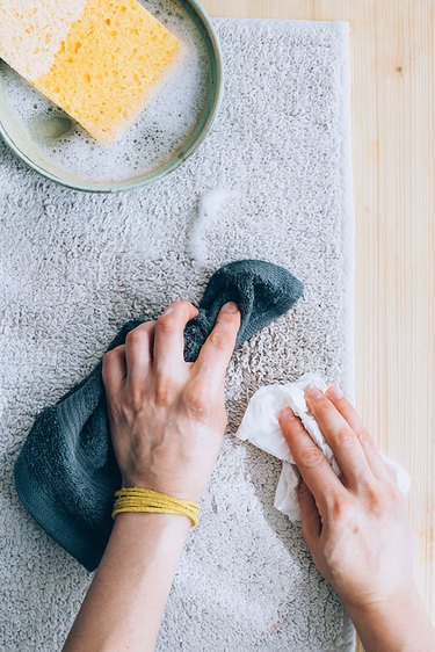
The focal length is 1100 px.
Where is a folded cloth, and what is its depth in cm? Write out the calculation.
Pixel: (82, 422)
Edge pixels: (34, 518), (266, 262)
Span in pixels = √((266 − 34)² + (518 − 262)²) = 345 px
Actual span ≈ 27.2 cm
Depth = focal length × actual span ÷ span in pixels = 1100 × 27.2 ÷ 345 = 86.7 cm
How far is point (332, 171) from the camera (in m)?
0.91
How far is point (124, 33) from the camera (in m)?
0.83
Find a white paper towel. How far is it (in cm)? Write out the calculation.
Pixel: (276, 443)
Edge pixels: (251, 399), (404, 494)
Span in pixels = √((404 − 251)² + (494 − 399)²) = 180 px
Actual span ≈ 14.5 cm
Depth = focal length × actual span ÷ span in pixels = 1100 × 14.5 ÷ 180 = 88.6 cm
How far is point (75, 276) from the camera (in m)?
0.90
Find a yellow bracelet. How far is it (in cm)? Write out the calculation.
Pixel: (154, 504)
Edge pixels: (116, 498), (198, 511)
Span in pixels = √((198 − 116)² + (511 − 498)²) = 83 px
Actual span ≈ 6.4 cm
Depth = focal length × actual span ÷ span in pixels = 1100 × 6.4 ÷ 83 = 84.8 cm
